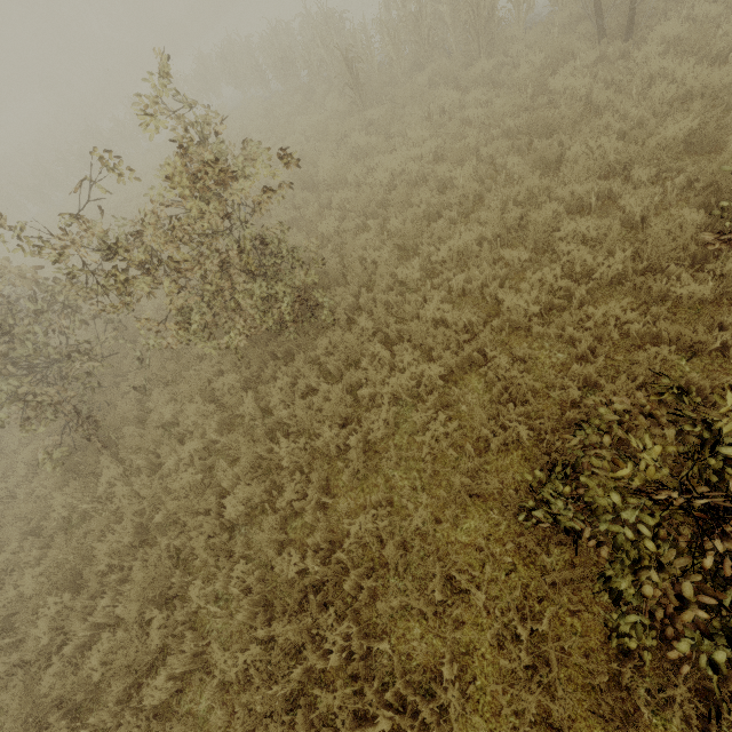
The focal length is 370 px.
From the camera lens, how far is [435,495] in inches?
195

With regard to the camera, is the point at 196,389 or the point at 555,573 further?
the point at 196,389

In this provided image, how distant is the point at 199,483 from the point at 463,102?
434 inches

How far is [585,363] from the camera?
202 inches

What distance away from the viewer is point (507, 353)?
5.64 m

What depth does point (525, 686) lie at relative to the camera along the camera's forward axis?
360 centimetres

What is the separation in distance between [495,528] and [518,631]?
1.05 metres

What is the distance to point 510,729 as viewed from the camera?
3.57m

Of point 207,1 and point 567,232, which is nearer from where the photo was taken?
point 567,232

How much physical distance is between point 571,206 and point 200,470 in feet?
26.2

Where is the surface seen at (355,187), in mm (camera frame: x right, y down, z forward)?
(-277, -4566, 9336)

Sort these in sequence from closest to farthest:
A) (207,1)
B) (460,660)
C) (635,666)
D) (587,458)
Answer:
(587,458) < (635,666) < (460,660) < (207,1)

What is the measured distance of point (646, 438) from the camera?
235 centimetres

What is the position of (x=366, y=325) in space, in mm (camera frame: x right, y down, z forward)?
(10, -712, 6418)

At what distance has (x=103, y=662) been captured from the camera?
5172 millimetres

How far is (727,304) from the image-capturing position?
15.9 ft

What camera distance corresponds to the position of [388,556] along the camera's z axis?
4.56 meters

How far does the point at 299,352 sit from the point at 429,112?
8136mm

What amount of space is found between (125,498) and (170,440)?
1.37 metres

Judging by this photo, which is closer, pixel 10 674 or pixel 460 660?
pixel 460 660

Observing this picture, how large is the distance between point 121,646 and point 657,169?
11.1m

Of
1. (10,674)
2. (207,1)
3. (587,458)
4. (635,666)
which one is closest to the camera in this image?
(587,458)

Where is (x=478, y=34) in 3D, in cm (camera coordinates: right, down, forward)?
(304, -894, 988)
